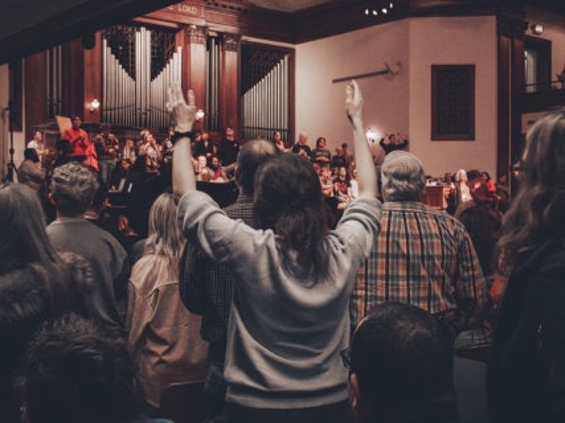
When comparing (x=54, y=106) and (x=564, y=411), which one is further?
(x=54, y=106)

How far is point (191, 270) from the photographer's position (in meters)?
2.19

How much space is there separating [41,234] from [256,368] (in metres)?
0.72

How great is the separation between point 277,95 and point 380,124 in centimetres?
280

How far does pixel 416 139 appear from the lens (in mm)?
14735

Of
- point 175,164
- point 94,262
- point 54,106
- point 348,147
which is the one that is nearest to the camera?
point 175,164

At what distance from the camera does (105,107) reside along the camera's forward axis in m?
13.9

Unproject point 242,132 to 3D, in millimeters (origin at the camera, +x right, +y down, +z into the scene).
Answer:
(-908, -1799, 16091)

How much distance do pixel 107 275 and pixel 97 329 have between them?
4.26ft

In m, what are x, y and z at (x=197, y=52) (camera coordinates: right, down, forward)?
(-1.79, -3.38, 14.91)

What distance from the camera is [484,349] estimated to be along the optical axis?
2516 millimetres

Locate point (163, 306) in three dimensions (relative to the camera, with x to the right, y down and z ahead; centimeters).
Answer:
(-49, 39, 291)

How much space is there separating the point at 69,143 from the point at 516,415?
376 inches

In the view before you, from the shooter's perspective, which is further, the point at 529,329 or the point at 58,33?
the point at 58,33

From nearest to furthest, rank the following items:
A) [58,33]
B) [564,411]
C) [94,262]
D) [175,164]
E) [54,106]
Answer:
[564,411]
[175,164]
[94,262]
[58,33]
[54,106]

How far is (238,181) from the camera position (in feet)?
7.90

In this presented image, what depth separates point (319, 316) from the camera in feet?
5.84

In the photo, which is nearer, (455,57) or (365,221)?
(365,221)

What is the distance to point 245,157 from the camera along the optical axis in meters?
2.38

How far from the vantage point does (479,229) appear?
4.53 metres

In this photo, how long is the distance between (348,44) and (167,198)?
13.6 m

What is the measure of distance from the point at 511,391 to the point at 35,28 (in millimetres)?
3992

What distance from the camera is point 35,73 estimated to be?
12316 mm
